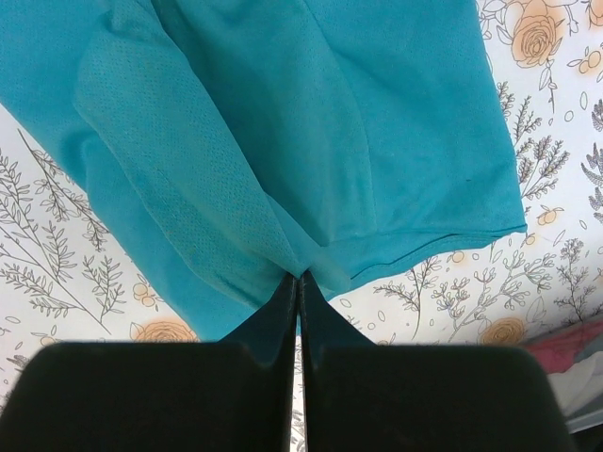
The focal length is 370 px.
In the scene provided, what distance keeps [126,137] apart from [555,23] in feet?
0.76

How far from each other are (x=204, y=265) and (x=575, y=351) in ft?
0.91

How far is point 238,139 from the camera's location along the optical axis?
19.6 centimetres

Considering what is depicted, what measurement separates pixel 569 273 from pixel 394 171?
0.18 m

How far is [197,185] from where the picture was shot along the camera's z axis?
15.0cm

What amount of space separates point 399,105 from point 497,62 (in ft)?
0.20

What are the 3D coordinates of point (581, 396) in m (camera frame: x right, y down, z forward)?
(0.185, 0.110, 0.242)

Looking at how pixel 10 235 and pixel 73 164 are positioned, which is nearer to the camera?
pixel 73 164

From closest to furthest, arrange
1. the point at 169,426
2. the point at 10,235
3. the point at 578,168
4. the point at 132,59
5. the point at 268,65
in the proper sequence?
the point at 169,426
the point at 132,59
the point at 268,65
the point at 10,235
the point at 578,168

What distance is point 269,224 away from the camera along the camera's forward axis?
0.15 metres

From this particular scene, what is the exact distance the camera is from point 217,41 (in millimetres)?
174

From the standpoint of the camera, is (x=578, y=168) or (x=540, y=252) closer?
(x=578, y=168)

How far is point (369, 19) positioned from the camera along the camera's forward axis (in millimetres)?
180

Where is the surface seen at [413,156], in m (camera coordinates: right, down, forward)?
(0.066, -0.043, 0.218)

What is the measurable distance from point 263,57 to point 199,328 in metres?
0.17

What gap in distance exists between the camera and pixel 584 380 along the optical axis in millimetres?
250

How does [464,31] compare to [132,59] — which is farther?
[464,31]

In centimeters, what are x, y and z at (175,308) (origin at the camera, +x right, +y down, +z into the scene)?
(-8.0, 5.0, 23.4)

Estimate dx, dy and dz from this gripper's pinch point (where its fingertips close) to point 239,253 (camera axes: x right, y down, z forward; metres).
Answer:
(-0.025, -0.009, 0.011)

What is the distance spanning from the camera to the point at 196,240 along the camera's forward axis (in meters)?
0.16

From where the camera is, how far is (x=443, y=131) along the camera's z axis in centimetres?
21.2

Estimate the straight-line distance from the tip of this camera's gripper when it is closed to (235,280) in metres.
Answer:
0.03

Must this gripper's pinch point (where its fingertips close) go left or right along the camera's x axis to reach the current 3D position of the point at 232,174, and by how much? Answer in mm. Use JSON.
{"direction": "left", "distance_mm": 26}

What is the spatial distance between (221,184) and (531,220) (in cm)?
22.2

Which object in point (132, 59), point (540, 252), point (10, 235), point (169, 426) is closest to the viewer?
point (169, 426)

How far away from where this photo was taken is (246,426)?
4.1 cm

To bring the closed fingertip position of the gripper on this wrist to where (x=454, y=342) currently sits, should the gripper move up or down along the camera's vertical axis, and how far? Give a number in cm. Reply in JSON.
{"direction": "down", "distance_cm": 7.2}
